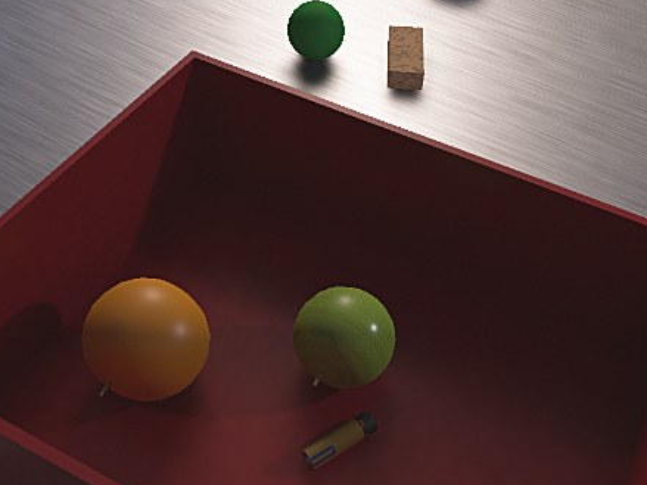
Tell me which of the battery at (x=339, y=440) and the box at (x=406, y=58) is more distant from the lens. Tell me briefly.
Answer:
Looks like the box.
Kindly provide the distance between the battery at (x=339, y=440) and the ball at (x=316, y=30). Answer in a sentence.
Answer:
I'd say 40.9 centimetres.
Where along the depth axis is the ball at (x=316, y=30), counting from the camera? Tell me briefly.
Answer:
Roughly 73.6 centimetres.
